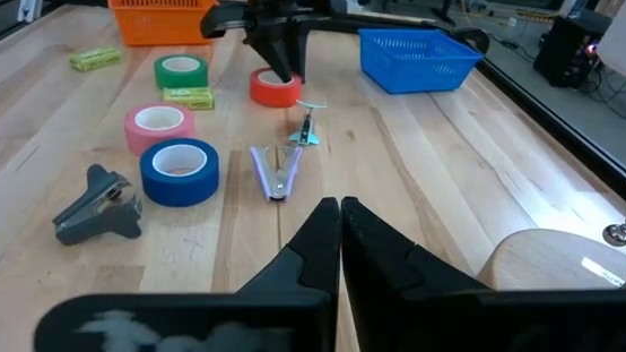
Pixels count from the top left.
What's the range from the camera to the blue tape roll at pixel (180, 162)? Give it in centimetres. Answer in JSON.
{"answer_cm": 29.7}
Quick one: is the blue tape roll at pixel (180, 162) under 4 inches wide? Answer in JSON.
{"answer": true}
